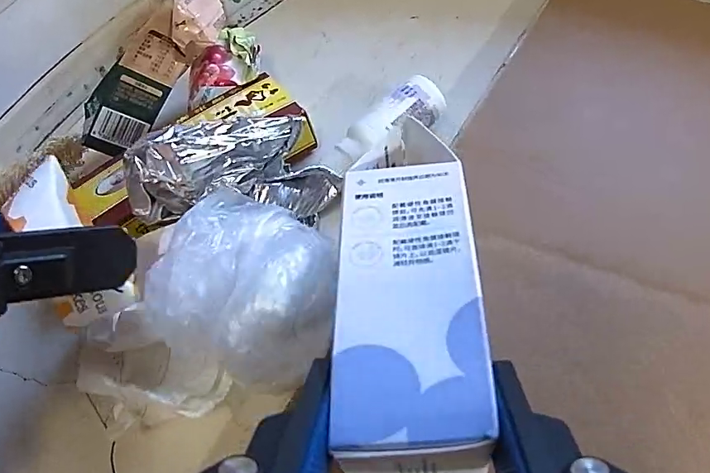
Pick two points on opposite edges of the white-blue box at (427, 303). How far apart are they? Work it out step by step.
Physical size ≈ 3.4 cm
Edges: (336, 303), (483, 303)
Apparent size = 483 - 336 = 147 px
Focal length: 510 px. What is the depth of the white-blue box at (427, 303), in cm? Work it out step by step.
Depth = focal length · physical size / apparent size = 510 · 3.4 / 147 = 11.8 cm
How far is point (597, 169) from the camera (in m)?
0.198
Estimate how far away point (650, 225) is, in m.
0.178
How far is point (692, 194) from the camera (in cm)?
18.4
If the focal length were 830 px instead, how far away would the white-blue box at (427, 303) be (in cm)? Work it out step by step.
Depth = focal length · physical size / apparent size = 830 · 3.4 / 147 = 19.2 cm
